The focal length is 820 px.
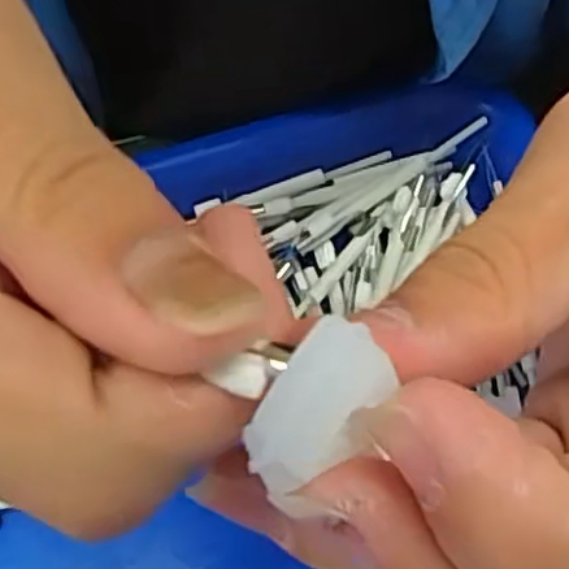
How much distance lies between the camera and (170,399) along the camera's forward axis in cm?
9.6

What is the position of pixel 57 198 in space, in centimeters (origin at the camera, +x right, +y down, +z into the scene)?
(-2.6, -1.0, 10.2)

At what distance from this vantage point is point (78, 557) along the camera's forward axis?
225mm

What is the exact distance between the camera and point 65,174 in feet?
0.340

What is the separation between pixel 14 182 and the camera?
10.4cm

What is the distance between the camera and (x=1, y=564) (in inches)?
9.04

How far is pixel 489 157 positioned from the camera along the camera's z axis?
251 millimetres

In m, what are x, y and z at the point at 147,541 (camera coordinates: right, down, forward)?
(-0.038, 0.072, 0.226)

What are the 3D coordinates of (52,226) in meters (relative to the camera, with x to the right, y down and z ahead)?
(-0.027, -0.006, 0.101)

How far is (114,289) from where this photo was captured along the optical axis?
0.096 m

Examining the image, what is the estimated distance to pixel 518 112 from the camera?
9.89 inches

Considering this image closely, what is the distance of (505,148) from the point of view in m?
0.251
